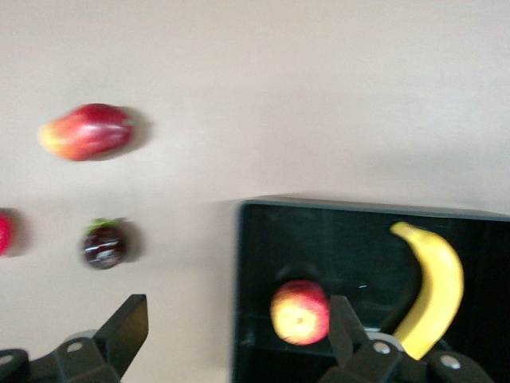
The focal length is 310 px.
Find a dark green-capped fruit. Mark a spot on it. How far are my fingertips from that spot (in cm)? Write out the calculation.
Where the fingertips would meet: pixel (238, 311), depth ≈ 16.4 cm
Dark green-capped fruit: pixel (105, 241), depth ≈ 39.9 cm
Forward = object depth - fingertip depth = 39.9 - 16.4 = 23.5 cm
Right of the fingertips ≈ -18.7 cm
Down from the fingertips ≈ -0.2 cm
Straight-line distance = √(forward² + right² + down²) = √(23.5² + (-18.7)² + (-0.2)²) = 30.0 cm
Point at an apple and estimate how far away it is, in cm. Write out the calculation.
Location: (300, 305)
Edge pixels: (300, 279), (300, 345)
Size in the image = 345 - 279 = 66 px
True size ≈ 7.9 cm
Distance from the camera = focal length · true size / size in the image = 310 · 7.9 / 66 = 37.1 cm
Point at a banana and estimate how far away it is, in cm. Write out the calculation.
Location: (425, 323)
Edge pixels: (425, 229), (430, 348)
Size in the image = √((430 - 425)² + (348 - 229)²) = 119 px
True size ≈ 14.7 cm
Distance from the camera = focal length · true size / size in the image = 310 · 14.7 / 119 = 38.3 cm
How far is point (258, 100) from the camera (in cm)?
40.1
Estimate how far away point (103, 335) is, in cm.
11.5
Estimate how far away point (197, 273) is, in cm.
44.3
